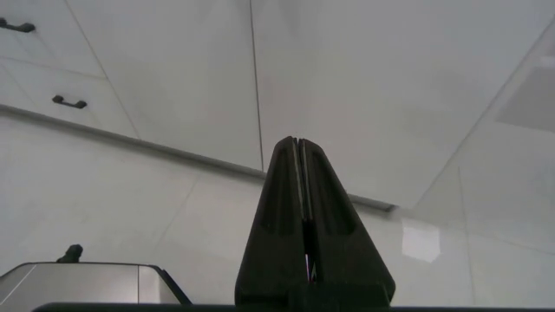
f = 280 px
Q1. What's the depth of the spot at pixel 37,90 in this frame? Roughly is fine.
A1. 818 mm

Q2. What's the depth of the spot at pixel 127,134 in this frame? Roughly is fine.
A2. 853 mm

Q3. What's the depth of the spot at pixel 465,267 in this frame? Roughly is fine.
A3. 728 mm

Q4. What's the depth of the spot at pixel 27,210 in this frame? Roughly is fine.
A4. 823 mm

